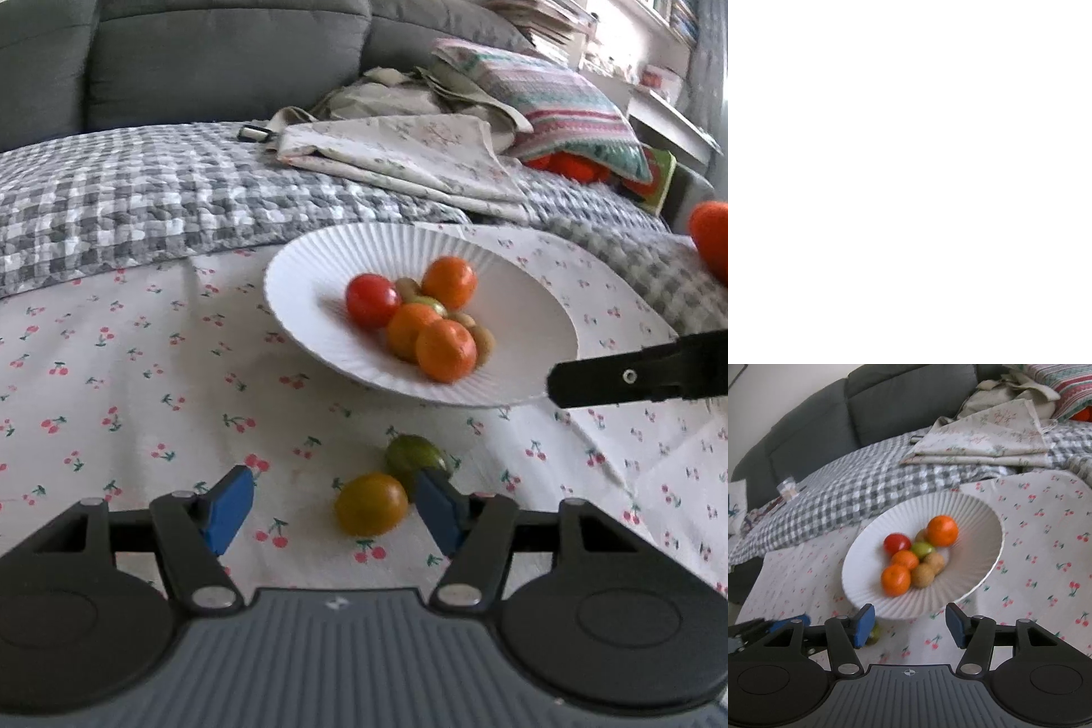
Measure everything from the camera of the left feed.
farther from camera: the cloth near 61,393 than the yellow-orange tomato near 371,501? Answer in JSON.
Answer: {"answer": true}
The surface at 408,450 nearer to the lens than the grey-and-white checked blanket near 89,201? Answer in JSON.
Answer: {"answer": true}
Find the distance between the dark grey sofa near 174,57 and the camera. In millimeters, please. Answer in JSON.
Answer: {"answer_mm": 580}
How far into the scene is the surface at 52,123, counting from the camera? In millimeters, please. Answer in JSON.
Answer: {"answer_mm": 536}
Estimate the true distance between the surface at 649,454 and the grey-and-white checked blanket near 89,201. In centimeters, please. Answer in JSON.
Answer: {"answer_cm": 49.7}
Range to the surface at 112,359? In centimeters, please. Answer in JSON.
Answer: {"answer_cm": 23.5}
